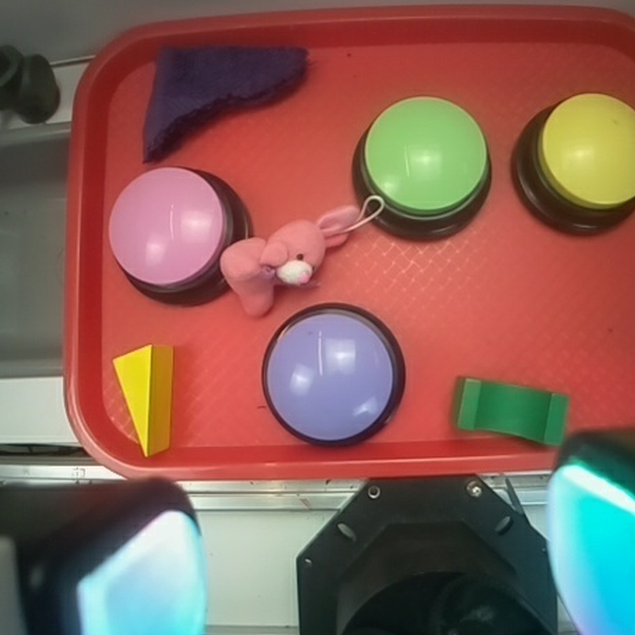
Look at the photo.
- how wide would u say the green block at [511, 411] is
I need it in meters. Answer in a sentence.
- The green block at [511, 411] is roughly 0.030 m across.
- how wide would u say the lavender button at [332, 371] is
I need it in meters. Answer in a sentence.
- The lavender button at [332, 371] is roughly 0.080 m across.
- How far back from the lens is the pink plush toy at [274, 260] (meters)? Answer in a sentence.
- The z-distance from the camera to the pink plush toy at [274, 260] is 0.258 m.
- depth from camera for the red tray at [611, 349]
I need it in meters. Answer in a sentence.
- In this image, the depth of the red tray at [611, 349] is roughly 0.291 m.
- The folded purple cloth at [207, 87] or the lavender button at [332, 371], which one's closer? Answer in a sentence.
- Depth-wise, of the lavender button at [332, 371] and the folded purple cloth at [207, 87], the nearer is the lavender button.
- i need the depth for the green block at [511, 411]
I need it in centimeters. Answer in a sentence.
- The green block at [511, 411] sits 27.0 cm from the camera.
